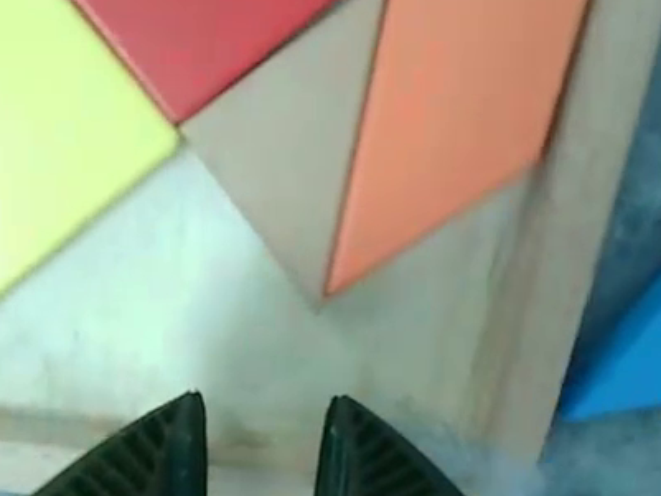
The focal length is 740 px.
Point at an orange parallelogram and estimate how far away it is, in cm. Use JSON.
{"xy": [460, 91], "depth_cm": 11.1}
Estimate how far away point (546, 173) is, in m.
0.114
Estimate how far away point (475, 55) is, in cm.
10.9
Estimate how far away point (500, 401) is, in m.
0.126
